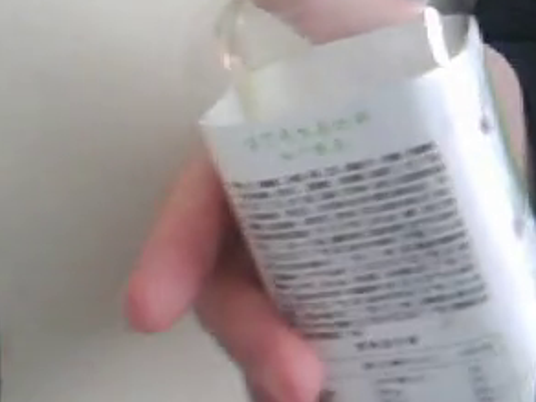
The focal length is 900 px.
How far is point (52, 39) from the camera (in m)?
0.29
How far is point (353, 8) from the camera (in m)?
0.17
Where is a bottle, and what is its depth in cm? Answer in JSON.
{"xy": [355, 136], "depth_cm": 16.7}
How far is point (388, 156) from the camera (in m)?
0.17
